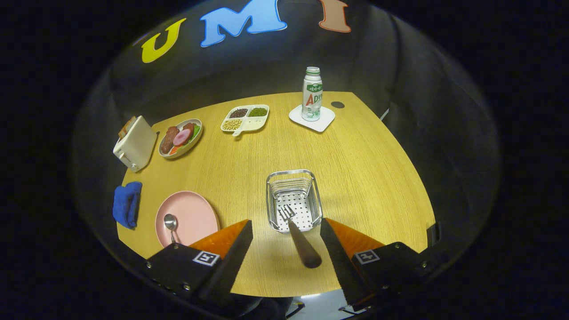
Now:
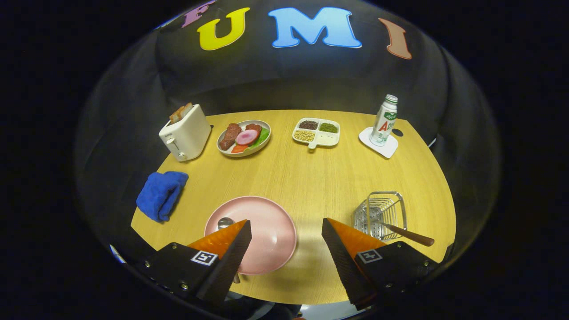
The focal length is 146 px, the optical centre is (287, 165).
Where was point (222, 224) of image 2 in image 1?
[167, 220]
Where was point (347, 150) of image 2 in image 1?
[275, 131]
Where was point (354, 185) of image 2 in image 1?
[279, 166]
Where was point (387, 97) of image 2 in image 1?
[308, 69]
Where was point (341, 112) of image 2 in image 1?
[272, 95]
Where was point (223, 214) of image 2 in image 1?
[165, 211]
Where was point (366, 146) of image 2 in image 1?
[296, 123]
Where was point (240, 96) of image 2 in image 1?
[179, 98]
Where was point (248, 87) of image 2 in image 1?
[184, 89]
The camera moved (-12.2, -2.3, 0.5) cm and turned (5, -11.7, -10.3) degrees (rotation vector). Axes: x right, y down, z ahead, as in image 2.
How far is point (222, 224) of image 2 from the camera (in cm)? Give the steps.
Match in image 1: (167, 220)
Lens distortion: too large to triangulate
Depth by eye ≈ 27.6 cm
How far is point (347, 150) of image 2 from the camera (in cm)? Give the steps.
Match in image 1: (275, 131)
Lens distortion: too large to triangulate
Depth by eye ≈ 43.4 cm
